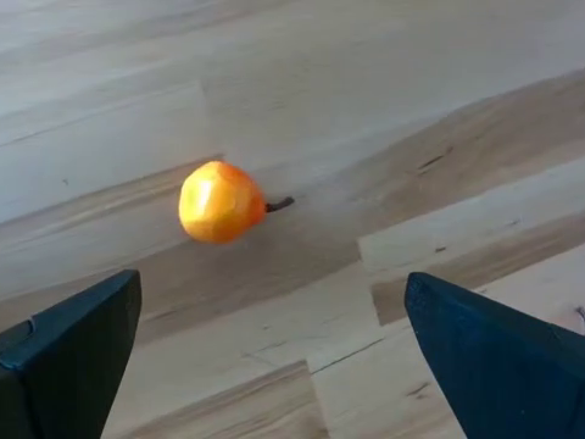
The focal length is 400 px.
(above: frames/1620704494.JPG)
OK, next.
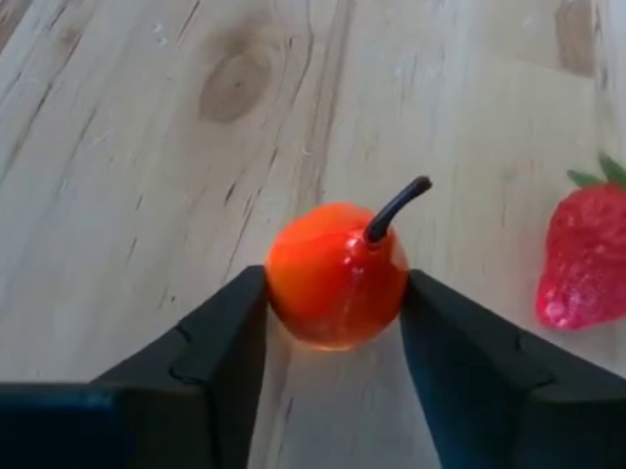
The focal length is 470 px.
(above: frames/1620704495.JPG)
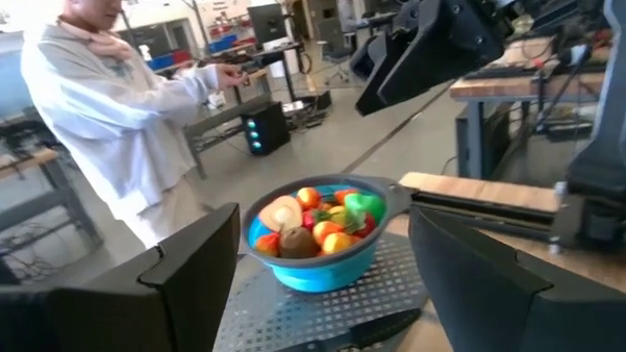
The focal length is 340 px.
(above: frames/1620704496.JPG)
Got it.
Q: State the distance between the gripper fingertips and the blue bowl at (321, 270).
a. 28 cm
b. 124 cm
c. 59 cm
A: a
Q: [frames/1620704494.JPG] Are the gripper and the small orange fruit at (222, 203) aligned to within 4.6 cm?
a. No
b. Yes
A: b
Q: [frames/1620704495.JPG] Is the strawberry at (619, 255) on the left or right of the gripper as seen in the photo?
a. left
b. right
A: b
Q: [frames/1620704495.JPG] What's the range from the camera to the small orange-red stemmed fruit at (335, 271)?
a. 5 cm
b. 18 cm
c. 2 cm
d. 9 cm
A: d
